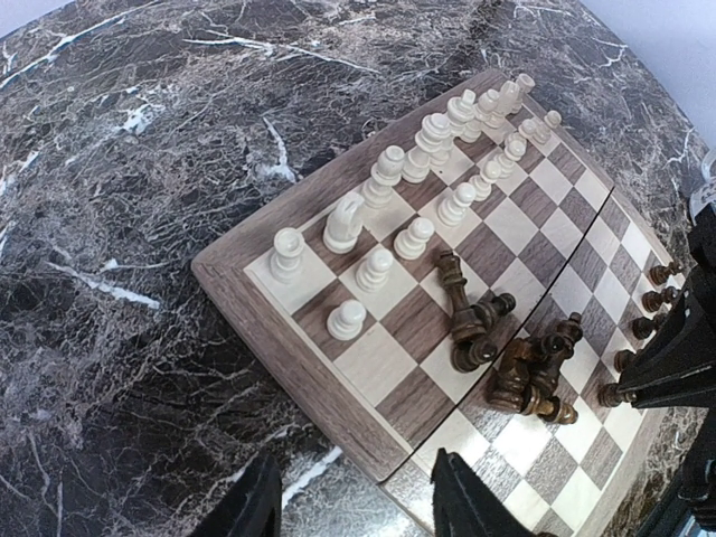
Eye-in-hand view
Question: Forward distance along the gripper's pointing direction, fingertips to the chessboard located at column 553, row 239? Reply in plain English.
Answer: Along where the gripper points, the separation between its tips and the chessboard located at column 553, row 239 is 15.3 cm.

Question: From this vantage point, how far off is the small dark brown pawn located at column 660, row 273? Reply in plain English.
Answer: The photo places the small dark brown pawn located at column 660, row 273 at a depth of 23.0 cm.

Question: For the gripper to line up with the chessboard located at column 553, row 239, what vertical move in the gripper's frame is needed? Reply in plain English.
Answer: In the gripper frame, the vertical correction needed to align with the chessboard located at column 553, row 239 is 1.3 cm up.

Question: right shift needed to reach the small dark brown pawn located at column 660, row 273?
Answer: Yes

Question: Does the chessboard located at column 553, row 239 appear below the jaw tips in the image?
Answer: No.

